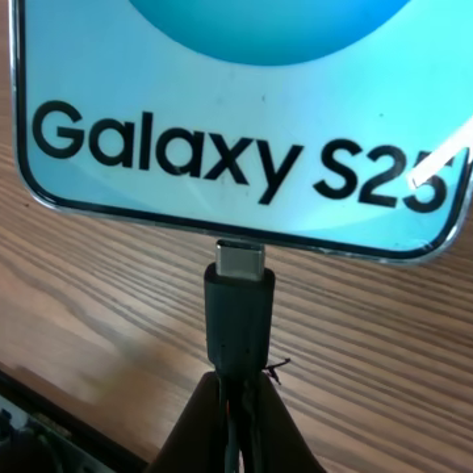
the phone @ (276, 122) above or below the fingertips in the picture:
above
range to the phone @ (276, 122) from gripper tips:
61 millimeters
